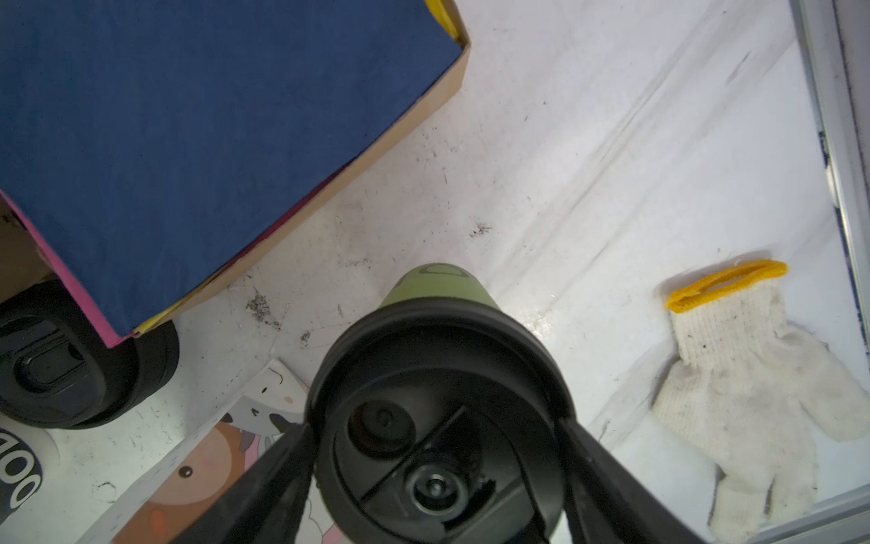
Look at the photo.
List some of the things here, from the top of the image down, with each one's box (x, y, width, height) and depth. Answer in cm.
1. dark blue cloth: [0, 0, 461, 335], 13.4 cm
2. white cotton glove: [652, 261, 218, 283], 20.0 cm
3. cartoon animal book: [79, 359, 272, 185], 12.4 cm

